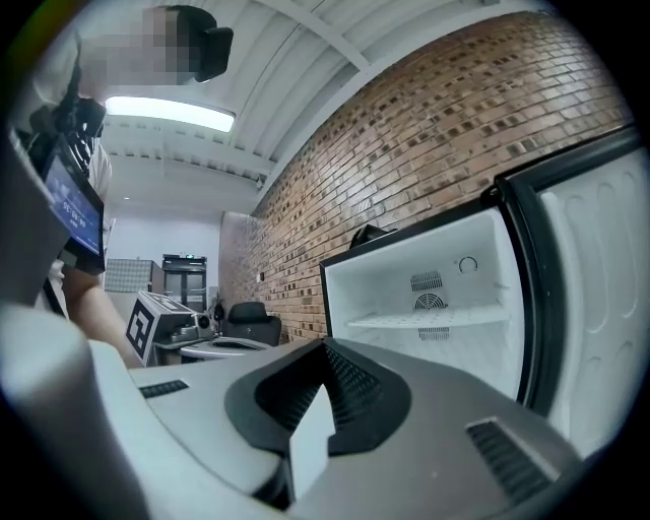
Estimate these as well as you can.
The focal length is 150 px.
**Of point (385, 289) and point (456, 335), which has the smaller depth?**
point (456, 335)

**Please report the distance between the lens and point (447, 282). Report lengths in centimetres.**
33.5 centimetres

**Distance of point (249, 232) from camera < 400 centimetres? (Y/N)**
Y

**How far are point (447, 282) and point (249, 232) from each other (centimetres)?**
251.8 centimetres

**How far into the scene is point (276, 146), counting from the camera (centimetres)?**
163.4 centimetres

